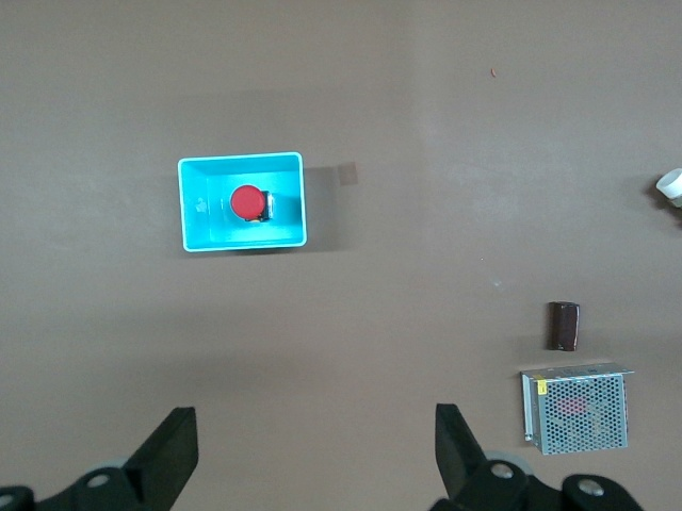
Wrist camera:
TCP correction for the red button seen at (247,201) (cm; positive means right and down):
(-9.9, -10.1)
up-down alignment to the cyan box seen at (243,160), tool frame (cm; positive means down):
-15.0
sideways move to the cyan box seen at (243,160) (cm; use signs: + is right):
-10.8
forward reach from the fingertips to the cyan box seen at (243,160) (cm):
33.1
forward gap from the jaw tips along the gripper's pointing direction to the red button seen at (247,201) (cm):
31.1
